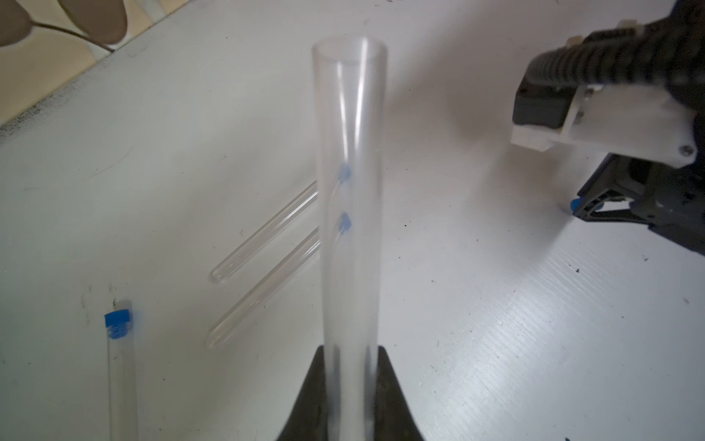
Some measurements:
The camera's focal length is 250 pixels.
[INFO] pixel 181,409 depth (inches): 7.9
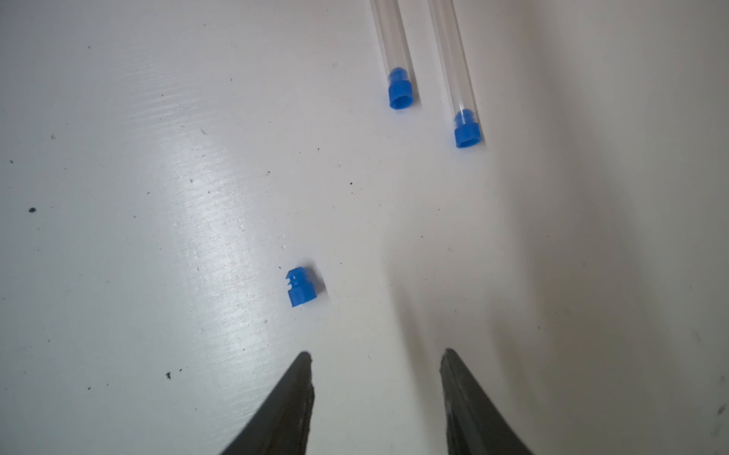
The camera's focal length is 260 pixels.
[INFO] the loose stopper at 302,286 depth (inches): 6.3
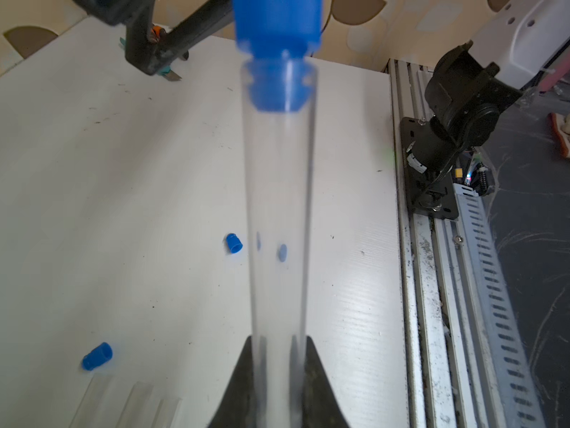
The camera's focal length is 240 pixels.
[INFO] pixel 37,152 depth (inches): 13.2
